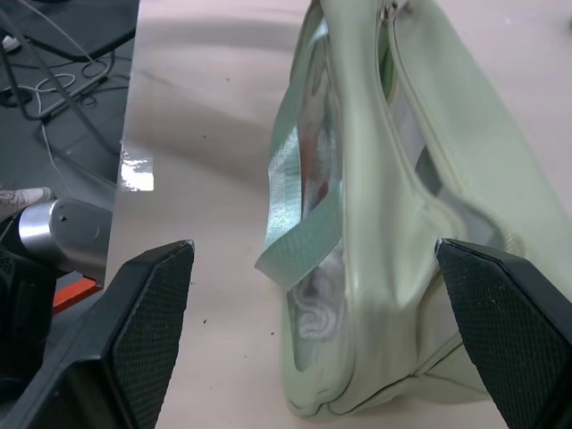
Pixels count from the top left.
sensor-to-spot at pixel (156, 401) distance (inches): 2.8
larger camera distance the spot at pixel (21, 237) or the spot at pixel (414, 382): spot at pixel (21, 237)
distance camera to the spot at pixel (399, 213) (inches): 4.4
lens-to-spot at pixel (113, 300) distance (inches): 2.6
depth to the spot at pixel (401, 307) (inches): 3.9
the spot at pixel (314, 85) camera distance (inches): 8.1
